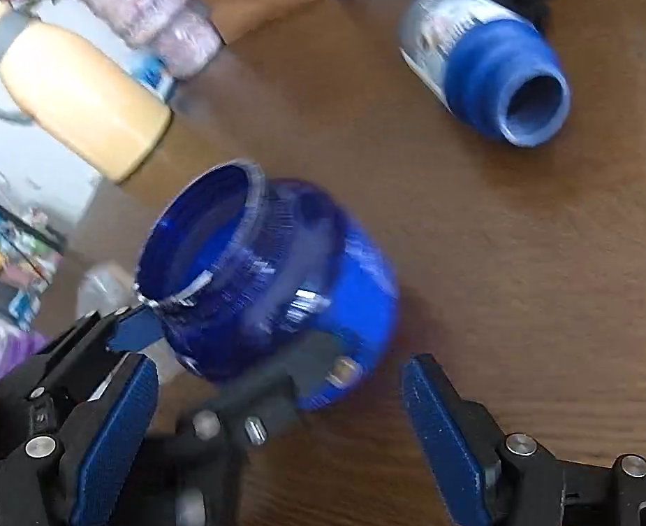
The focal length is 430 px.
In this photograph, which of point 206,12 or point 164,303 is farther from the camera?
point 206,12

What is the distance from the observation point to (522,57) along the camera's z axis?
6.01 inches

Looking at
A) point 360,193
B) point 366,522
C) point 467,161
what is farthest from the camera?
point 360,193

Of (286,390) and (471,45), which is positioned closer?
(286,390)

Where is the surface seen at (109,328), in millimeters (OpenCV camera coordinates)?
(-94, 30, 174)

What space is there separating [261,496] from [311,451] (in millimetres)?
35

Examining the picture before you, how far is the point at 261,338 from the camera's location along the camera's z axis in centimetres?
14.0

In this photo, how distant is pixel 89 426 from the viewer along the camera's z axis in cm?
7.4

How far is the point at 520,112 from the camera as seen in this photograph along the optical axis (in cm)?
17.7

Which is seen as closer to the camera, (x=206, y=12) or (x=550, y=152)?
(x=550, y=152)

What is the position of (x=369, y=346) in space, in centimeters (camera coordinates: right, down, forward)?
(1.7, 3.1, 15.7)

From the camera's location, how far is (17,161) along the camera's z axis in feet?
4.221

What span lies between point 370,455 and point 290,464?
0.135ft

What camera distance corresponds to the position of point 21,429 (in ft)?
0.363

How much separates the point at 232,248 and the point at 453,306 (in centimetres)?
10.0

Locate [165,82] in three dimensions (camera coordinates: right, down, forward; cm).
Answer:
(-25.5, -29.6, 62.8)

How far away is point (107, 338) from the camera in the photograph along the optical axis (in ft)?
0.564

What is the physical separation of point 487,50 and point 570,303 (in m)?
0.110

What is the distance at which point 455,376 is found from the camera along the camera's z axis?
164 millimetres

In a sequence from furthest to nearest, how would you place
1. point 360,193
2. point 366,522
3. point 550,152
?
point 360,193 → point 550,152 → point 366,522

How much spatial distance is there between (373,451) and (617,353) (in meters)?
0.104

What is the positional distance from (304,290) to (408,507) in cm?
9.5

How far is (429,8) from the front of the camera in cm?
19.2
